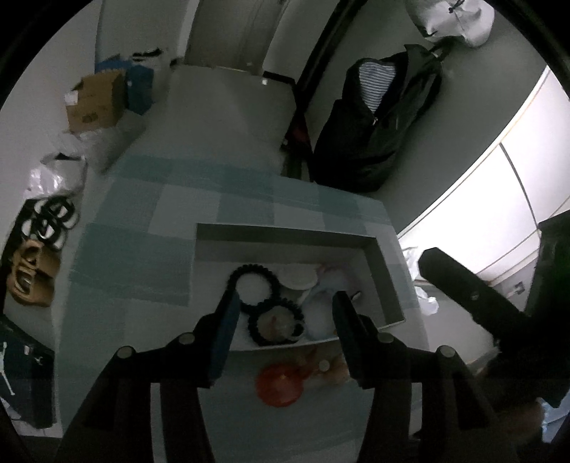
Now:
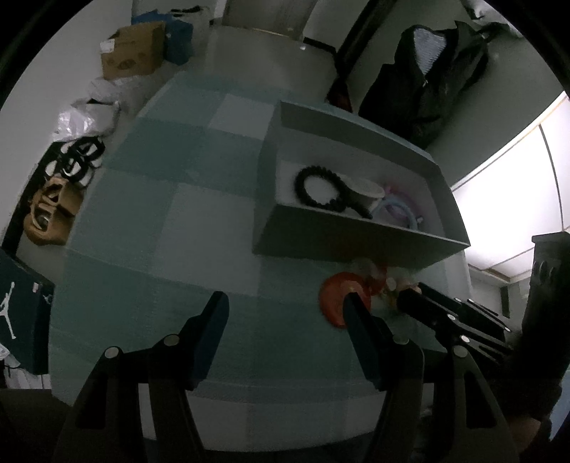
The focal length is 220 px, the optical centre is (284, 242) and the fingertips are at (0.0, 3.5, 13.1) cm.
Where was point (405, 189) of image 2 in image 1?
[343, 263]
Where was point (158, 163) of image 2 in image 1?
[108, 275]
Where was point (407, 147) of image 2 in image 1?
[338, 227]
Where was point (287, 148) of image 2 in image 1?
[217, 252]
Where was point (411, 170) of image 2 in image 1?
[345, 247]
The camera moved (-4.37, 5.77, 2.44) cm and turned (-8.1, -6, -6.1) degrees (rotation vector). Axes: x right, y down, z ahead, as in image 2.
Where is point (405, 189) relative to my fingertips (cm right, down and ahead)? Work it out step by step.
Same point in image 1: (343, 263)
Lens distortion: too large to triangulate
Depth by eye ≈ 21.6 cm
Right of the camera ≈ 13.6 cm
Down from the camera ≈ -6.0 cm
From the fingertips = (right, down, depth) - fingertips = (13.6, -6.0, 21.6) - (0.0, 3.5, 13.1) = (13.6, -9.5, 8.5) cm
Between the fingers? no
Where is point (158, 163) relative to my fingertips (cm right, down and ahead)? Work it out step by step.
Same point in image 1: (108, 275)
Lens distortion: too large to triangulate
Depth by eye ≈ 15.1 cm
Right of the camera ≈ -10.4 cm
Down from the camera ≈ -6.6 cm
From the fingertips = (right, down, depth) - fingertips = (-10.4, -6.6, 15.1) - (0.0, 3.5, 13.1) = (-10.4, -10.1, 2.0) cm
Between the fingers? no
